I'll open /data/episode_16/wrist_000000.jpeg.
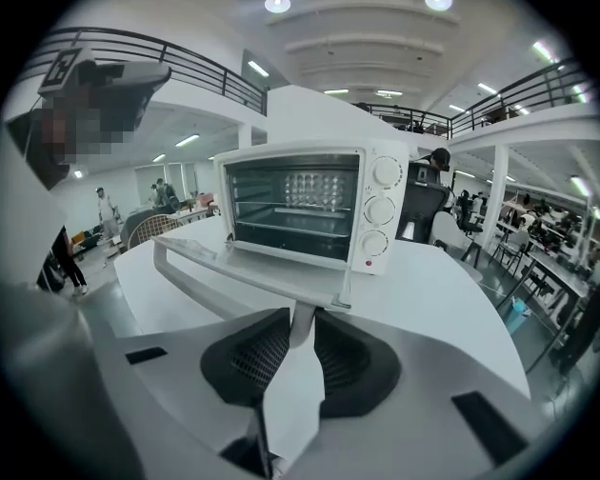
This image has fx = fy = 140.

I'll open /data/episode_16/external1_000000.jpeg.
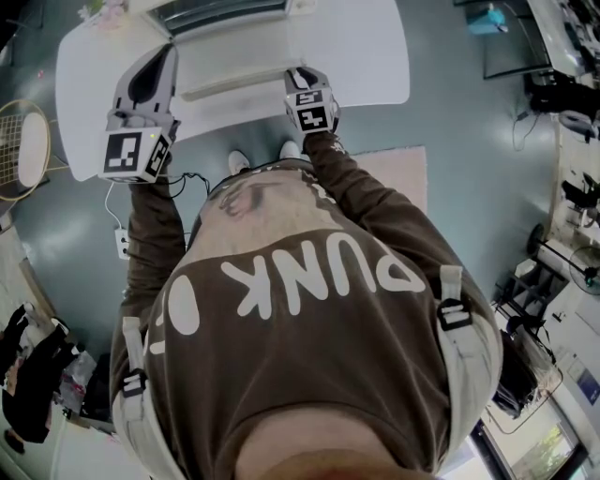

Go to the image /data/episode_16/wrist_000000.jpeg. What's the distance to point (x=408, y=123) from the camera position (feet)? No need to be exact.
10

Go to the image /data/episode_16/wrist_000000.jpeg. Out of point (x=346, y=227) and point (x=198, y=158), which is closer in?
point (x=346, y=227)

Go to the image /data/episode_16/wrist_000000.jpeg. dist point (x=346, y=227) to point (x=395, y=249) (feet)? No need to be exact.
1

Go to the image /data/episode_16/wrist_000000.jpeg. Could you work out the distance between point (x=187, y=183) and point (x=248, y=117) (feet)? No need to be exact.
14

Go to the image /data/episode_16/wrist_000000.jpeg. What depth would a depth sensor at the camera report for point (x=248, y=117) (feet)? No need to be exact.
9

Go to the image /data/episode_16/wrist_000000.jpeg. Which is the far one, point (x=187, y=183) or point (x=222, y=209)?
point (x=187, y=183)

